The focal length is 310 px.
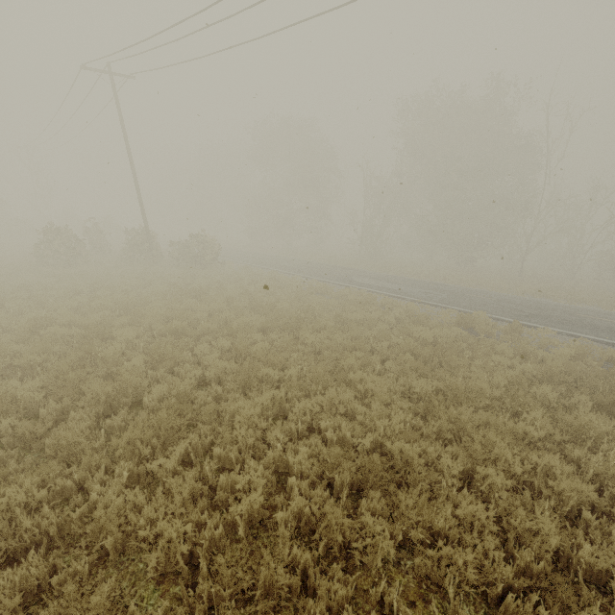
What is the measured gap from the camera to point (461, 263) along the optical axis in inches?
1241

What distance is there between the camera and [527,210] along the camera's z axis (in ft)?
88.8

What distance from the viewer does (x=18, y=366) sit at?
778 centimetres

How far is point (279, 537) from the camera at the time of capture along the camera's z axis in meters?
3.63

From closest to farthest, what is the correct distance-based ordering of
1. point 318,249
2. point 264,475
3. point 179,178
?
point 264,475
point 318,249
point 179,178

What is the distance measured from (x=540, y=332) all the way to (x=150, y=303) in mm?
16082

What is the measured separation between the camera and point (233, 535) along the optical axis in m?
3.92

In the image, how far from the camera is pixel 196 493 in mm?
4305

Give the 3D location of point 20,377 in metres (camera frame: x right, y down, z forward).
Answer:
(-6.67, 1.62, 7.15)

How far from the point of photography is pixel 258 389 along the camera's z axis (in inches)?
277

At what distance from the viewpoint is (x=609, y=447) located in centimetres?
523

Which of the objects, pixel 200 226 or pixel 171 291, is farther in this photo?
pixel 200 226

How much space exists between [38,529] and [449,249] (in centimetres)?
3479

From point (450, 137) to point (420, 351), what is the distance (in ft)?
99.3

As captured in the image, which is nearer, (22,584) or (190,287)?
(22,584)

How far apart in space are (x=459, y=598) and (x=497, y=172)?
107 ft

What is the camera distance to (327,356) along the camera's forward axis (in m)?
8.79

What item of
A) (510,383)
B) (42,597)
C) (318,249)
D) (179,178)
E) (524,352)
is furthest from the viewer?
(179,178)

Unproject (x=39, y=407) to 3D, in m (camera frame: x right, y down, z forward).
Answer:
(-4.80, 1.80, 5.52)

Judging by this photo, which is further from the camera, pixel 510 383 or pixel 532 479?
pixel 510 383
